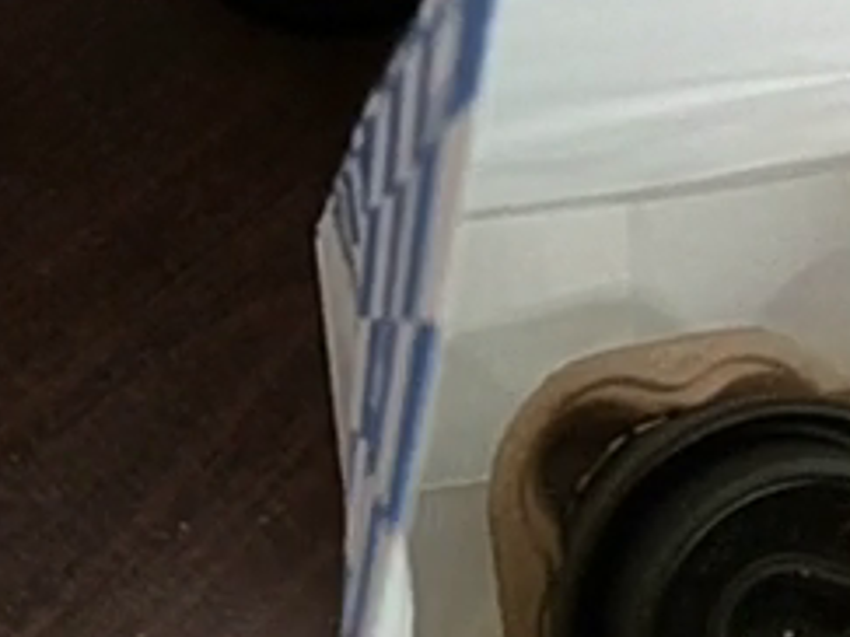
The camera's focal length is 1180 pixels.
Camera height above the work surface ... 338 mm
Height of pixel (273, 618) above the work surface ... 0 mm
